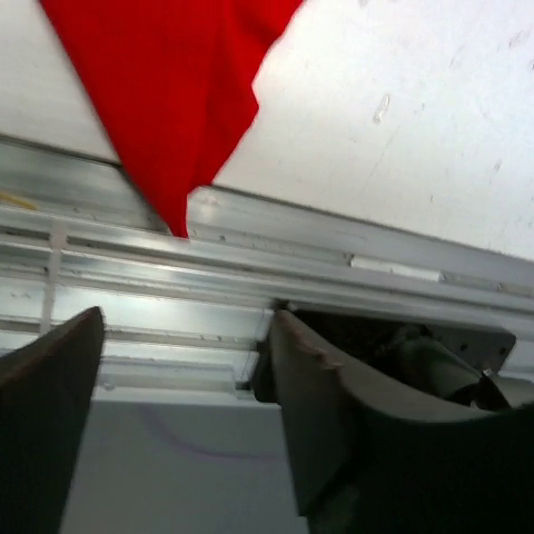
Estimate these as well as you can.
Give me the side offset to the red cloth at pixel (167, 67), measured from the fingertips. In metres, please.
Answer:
Left by 0.011 metres
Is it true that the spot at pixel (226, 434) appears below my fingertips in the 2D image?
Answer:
Yes
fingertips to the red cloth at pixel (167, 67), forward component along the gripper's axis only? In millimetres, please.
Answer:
105 millimetres
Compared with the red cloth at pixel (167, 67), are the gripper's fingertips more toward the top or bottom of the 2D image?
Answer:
Bottom
